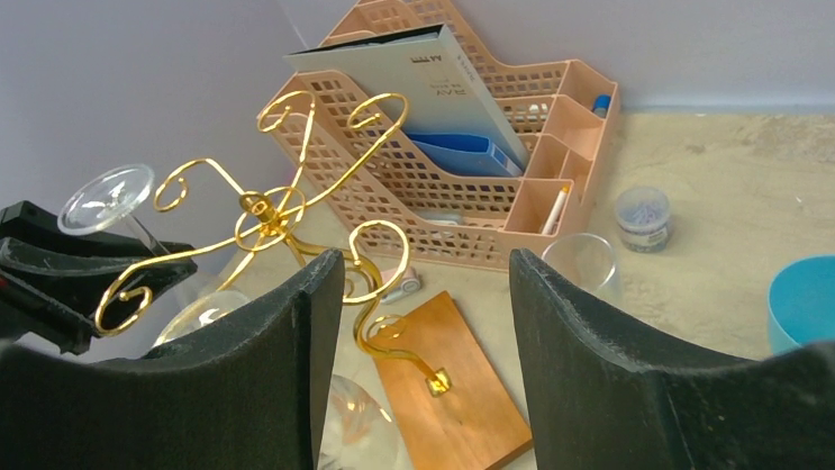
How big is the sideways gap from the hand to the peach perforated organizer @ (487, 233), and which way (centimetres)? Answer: Right 6.7 centimetres
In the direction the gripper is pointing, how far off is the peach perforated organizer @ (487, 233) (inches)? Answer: 10.0 inches
